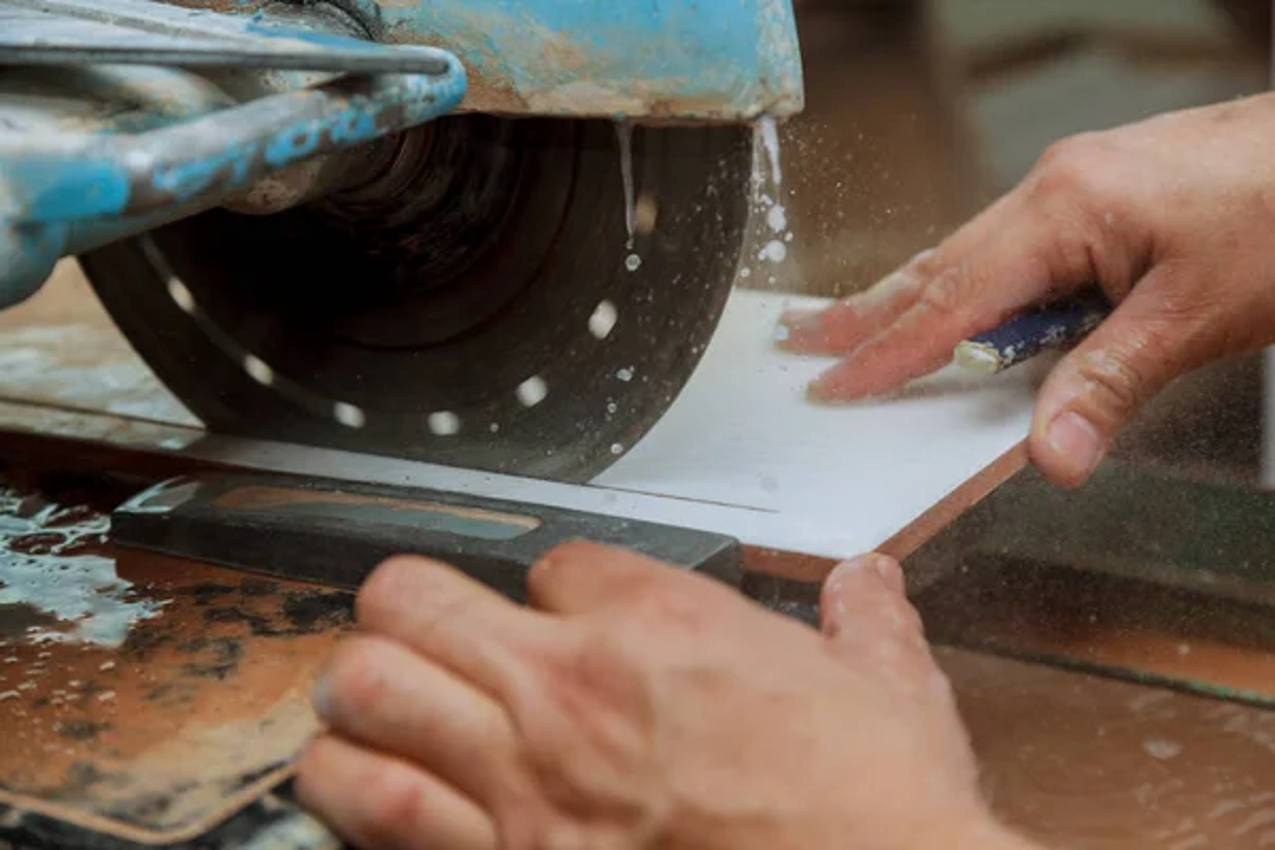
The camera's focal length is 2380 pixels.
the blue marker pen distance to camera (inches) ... 28.2
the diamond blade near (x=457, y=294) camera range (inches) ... 27.9
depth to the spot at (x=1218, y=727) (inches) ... 25.3
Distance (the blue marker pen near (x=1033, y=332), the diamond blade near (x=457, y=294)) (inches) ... 6.8
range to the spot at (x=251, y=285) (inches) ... 28.9
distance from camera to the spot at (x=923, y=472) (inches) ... 26.3
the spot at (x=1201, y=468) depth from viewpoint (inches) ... 28.7
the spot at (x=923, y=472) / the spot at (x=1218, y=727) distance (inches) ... 4.2
